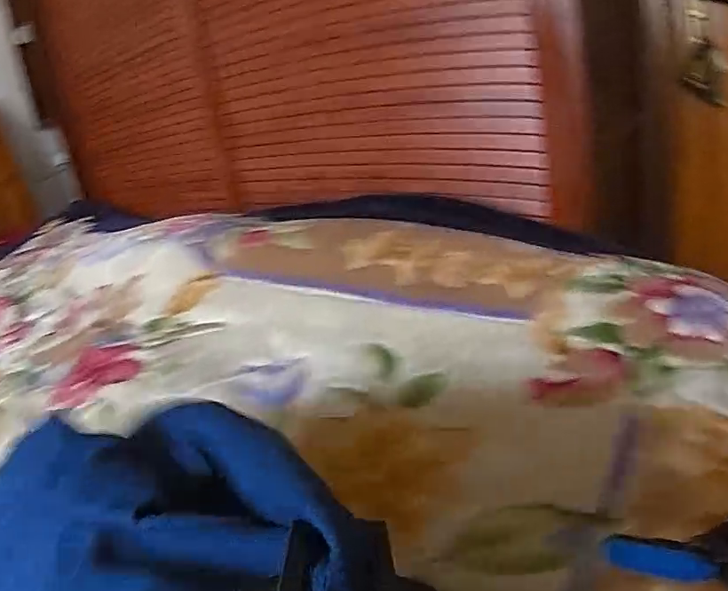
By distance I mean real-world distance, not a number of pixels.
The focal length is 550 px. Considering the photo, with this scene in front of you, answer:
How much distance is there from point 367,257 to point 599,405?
1.145 feet

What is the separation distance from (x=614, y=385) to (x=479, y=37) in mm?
509

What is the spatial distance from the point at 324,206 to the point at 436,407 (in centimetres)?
48.8

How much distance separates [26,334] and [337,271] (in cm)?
55.5

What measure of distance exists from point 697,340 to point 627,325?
6.9cm

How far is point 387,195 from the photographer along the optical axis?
82.8cm

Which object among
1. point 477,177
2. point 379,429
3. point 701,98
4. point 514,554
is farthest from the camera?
point 701,98

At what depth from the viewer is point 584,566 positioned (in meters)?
0.27

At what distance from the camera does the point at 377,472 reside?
1.277ft

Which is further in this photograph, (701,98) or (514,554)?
(701,98)

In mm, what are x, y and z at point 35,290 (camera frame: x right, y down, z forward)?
(-668, -38, 982)

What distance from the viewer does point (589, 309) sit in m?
0.50

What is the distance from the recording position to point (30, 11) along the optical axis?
50.12 inches

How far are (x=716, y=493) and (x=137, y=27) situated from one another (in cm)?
129.8

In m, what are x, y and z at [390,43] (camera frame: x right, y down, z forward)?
(0.042, -0.382, 0.764)

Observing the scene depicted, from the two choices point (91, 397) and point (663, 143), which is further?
point (663, 143)

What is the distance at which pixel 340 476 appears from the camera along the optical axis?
392 millimetres

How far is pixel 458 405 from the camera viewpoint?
17.28 inches

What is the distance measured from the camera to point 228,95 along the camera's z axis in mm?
997

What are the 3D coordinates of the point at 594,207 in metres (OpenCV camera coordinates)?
(0.316, -0.133, 0.708)

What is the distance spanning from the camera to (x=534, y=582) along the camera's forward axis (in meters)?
0.27

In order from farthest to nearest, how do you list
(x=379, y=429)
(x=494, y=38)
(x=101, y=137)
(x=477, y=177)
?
(x=101, y=137)
(x=477, y=177)
(x=494, y=38)
(x=379, y=429)

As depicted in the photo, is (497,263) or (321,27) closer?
(497,263)
